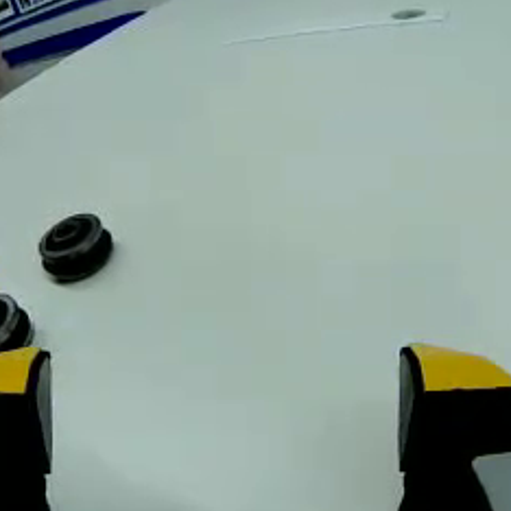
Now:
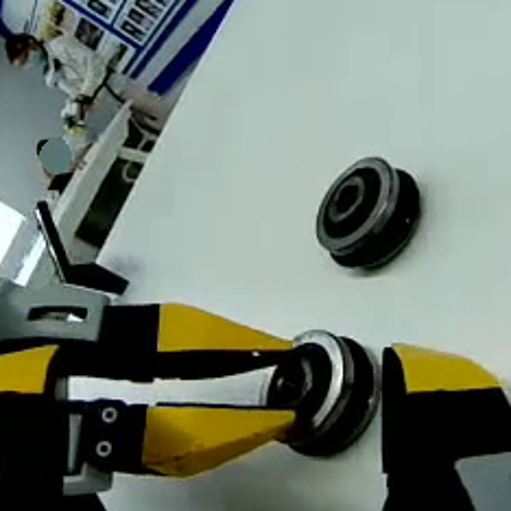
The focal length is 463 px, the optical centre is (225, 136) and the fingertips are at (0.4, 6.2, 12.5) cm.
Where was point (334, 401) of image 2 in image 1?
out of view
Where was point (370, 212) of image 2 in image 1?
[73, 245]
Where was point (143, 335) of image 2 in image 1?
out of view
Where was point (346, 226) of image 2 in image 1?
[57, 245]
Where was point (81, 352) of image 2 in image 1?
out of view
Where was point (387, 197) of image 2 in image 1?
[88, 241]
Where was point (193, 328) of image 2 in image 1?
out of view
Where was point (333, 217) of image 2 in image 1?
[53, 237]
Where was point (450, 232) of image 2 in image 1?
[118, 279]
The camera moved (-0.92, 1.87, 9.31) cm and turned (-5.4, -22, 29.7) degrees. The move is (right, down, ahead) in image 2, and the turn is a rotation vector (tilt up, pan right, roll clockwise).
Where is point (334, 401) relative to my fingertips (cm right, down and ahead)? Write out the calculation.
In image 1: out of view, so can't triangulate
Estimated depth ~ 11.9 cm
Right of the camera ~ 3.3 cm
Down from the camera ~ 7.9 cm
Offset = (right, down, depth) - fingertips = (3.3, 7.9, 11.9) - (0.4, 6.2, 12.5) = (2.9, 1.7, -0.6) cm
Between the fingers? maybe
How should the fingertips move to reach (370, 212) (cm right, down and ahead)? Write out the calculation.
In image 1: (73, 245)
Lens distortion: too large to triangulate
Estimated depth ~ 16.0 cm
Right of the camera ~ 5.2 cm
Down from the camera ~ 2.8 cm
Offset = (right, down, depth) - fingertips = (5.2, 2.8, 16.0) - (0.4, 6.2, 12.5) = (4.8, -3.4, 3.5) cm
Between the fingers? no
